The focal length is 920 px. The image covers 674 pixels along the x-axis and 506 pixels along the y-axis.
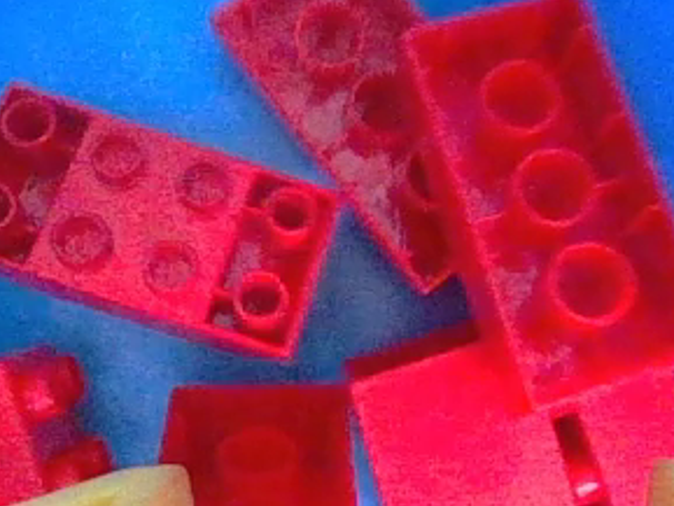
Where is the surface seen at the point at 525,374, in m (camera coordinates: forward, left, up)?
(0.133, -0.028, -0.017)

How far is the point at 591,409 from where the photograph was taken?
15.9cm

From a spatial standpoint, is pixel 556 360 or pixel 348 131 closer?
pixel 556 360

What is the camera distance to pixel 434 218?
6.51 inches

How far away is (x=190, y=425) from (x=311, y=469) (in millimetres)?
20

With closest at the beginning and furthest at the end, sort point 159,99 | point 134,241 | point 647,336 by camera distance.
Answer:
point 647,336 < point 134,241 < point 159,99

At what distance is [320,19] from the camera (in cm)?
16.5

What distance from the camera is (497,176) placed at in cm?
14.3

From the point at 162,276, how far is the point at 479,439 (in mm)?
60

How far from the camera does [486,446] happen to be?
156 mm

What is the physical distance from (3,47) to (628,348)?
0.132m

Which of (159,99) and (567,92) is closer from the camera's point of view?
(567,92)

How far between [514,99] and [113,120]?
0.068 m

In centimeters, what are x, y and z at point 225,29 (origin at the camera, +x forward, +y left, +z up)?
(16.5, 2.0, 4.1)

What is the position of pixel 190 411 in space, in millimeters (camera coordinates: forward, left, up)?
(142, 22, -24)

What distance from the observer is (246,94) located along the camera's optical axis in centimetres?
18.6

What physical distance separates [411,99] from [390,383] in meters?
0.048

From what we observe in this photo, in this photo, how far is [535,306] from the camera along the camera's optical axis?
0.134 metres

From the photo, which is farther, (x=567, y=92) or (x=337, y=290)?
(x=337, y=290)

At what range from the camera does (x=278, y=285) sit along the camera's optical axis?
157mm

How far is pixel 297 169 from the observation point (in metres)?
0.186

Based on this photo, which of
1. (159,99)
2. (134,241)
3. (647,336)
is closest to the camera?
(647,336)

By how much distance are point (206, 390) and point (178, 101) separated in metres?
0.066
